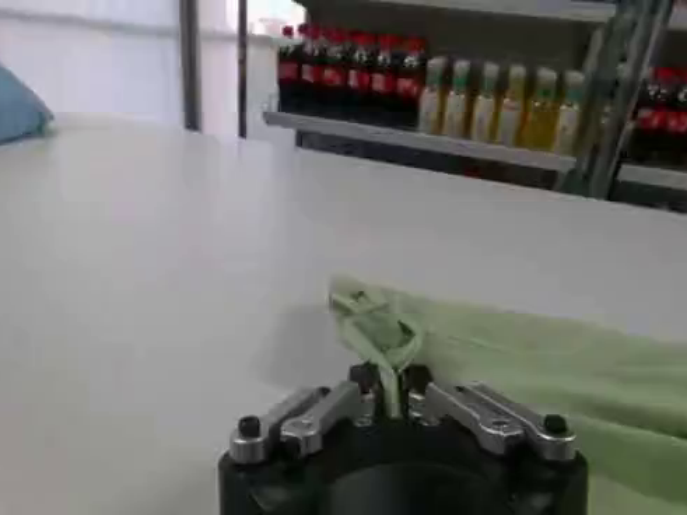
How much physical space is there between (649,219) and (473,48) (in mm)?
1098

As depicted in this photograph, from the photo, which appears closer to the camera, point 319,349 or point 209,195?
point 319,349

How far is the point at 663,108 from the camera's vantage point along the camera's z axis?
1.119m

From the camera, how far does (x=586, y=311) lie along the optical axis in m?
0.314

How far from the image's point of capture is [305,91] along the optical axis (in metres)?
1.355

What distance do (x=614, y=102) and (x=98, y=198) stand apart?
3.595 ft

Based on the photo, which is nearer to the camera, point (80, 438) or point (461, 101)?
point (80, 438)

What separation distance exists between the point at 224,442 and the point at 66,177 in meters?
0.393

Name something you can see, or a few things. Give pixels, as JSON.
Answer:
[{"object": "shirt", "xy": [582, 379]}]

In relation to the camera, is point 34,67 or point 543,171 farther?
point 34,67

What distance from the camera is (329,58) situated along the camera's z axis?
1295 millimetres

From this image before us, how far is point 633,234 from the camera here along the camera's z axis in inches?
18.48

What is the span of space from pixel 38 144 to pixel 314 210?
14.69 inches

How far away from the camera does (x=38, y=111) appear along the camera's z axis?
594 mm

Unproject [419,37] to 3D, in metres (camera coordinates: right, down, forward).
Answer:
(0.240, -0.697, 1.458)

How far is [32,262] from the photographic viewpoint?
30.9cm

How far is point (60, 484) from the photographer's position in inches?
6.76

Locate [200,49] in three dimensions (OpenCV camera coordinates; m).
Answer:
(-0.619, -0.903, 2.034)
